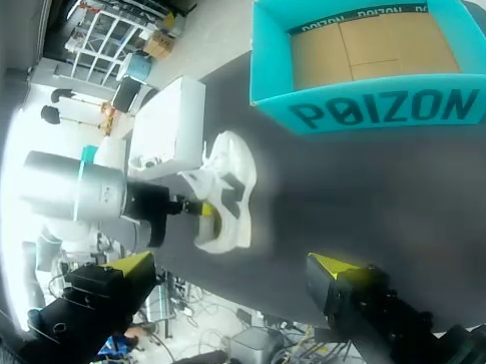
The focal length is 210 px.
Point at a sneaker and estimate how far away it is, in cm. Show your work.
Pixel: (224, 182)
Endpoints: (212, 145), (234, 246)
Size in pixels = √((234 - 212)² + (246 - 145)²) = 103 px
Actual size ≈ 24.3 cm
Depth = focal length × actual size / size in pixels = 210 × 24.3 / 103 = 49.5 cm
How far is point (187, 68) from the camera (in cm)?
231.9
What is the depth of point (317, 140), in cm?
39.6
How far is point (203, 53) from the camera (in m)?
2.139
